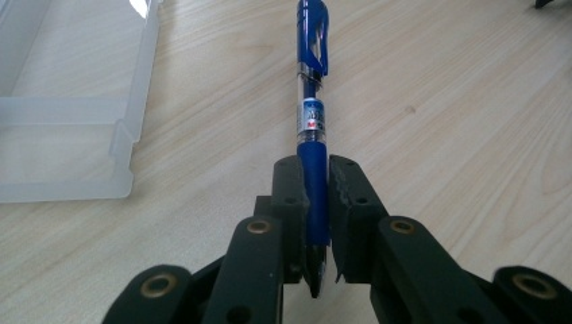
Question: Tell me the distance between the camera and the blue pen. Report lengths in cm. Answer in JSON.
Answer: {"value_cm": 11.5}

Question: How far does the point at (189, 87) lie from the point of view of this shot? Report lengths in cm. Answer in JSON.
Answer: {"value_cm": 16.6}

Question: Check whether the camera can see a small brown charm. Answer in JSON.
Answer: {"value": false}

